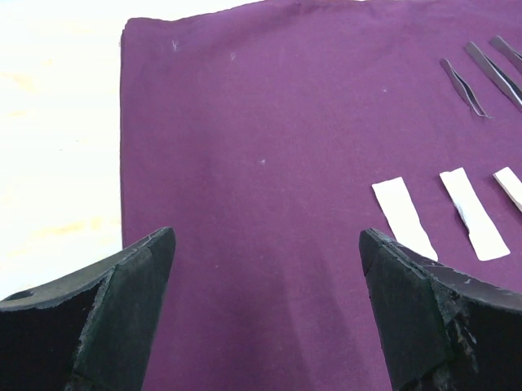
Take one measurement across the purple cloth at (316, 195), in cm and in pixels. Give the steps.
True span ≈ 29.6 cm
Edge pixels: (122, 195), (506, 195)
Span in pixels = 506 - 122 = 384 px
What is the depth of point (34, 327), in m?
0.061
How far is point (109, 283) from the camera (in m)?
0.090
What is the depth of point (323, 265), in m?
0.209
